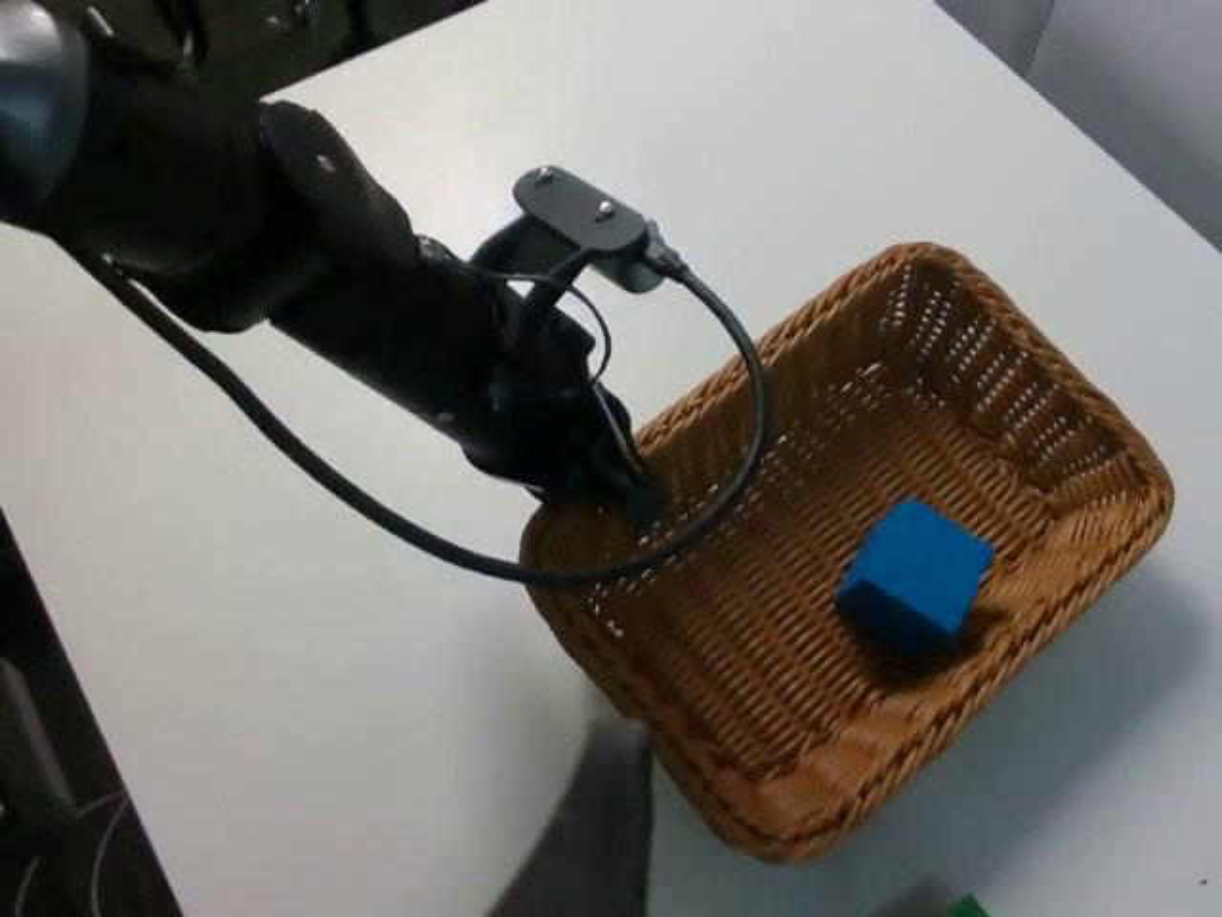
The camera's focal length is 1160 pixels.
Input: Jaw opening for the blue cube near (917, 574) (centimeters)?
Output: Approximately 6.0 cm.
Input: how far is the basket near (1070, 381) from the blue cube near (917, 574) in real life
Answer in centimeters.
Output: Approximately 14.3 cm.
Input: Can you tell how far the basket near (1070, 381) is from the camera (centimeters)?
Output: Approximately 60.4 cm.
